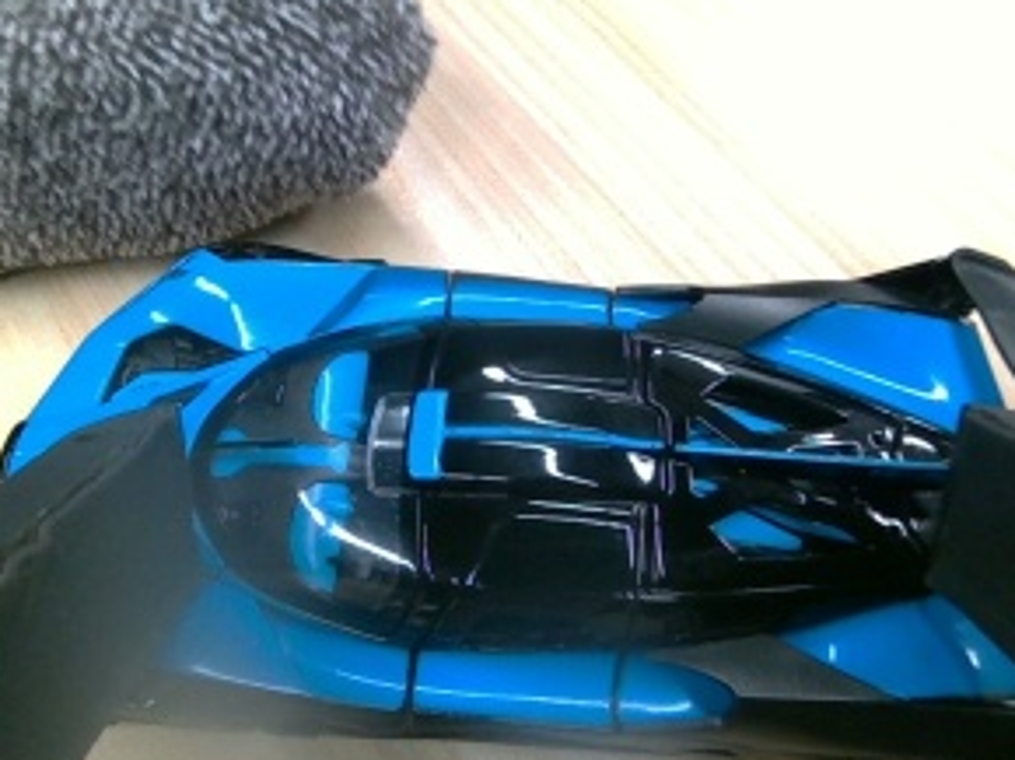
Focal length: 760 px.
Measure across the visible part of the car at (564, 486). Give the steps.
True span ≈ 6.1 cm
Endpoints: (549, 739), (577, 285)
Span in pixels = √((577 − 549)² + (739 − 285)²) = 455 px
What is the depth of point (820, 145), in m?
0.161
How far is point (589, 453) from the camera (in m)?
0.090
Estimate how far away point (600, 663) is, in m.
0.088
